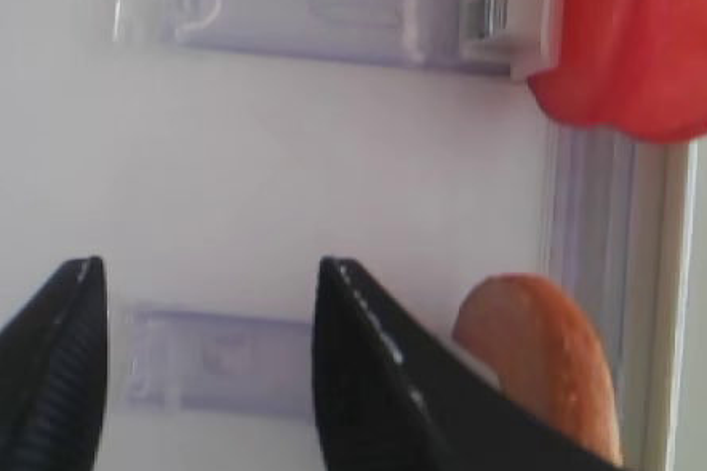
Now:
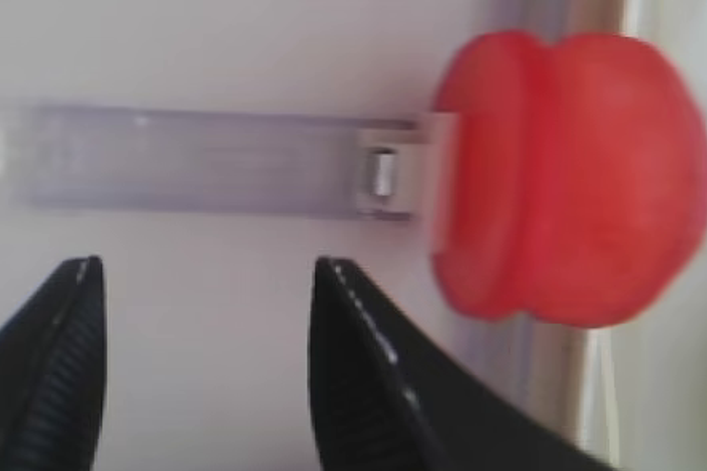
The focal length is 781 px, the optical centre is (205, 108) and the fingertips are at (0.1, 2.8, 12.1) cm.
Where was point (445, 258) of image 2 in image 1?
[552, 77]
